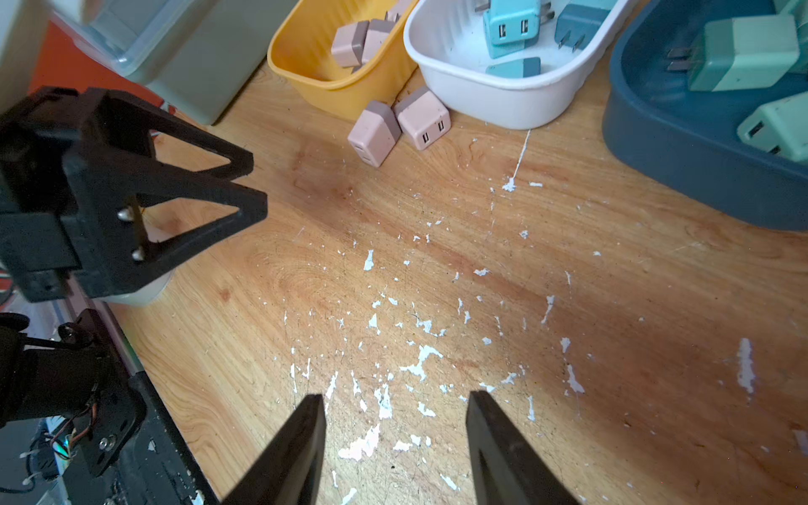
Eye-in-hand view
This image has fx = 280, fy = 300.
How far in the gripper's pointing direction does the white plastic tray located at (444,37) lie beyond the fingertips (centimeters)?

about 29.9 cm

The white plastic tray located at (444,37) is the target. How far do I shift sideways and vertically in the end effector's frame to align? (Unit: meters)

right 0.050 m; up 0.138 m

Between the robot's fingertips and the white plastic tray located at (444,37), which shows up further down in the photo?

the robot's fingertips

